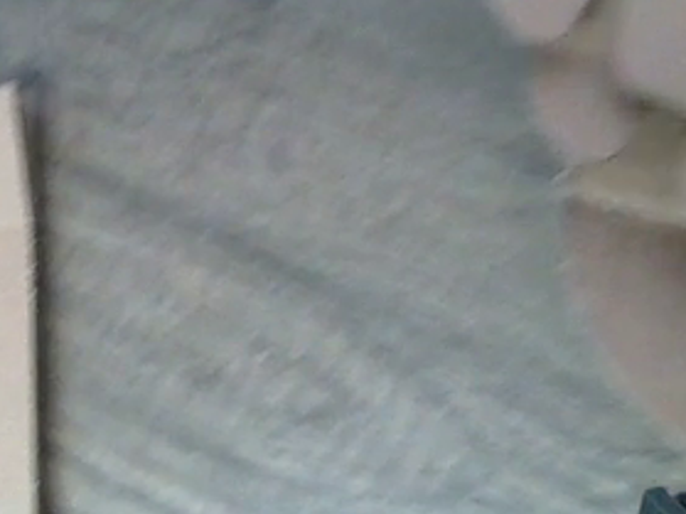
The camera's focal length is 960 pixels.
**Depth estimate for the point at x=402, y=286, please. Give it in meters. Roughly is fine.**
0.23 meters

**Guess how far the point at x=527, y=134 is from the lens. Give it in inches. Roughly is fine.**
9 inches

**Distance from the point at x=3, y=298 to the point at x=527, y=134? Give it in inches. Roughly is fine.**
6 inches

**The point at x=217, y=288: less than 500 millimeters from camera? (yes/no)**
yes

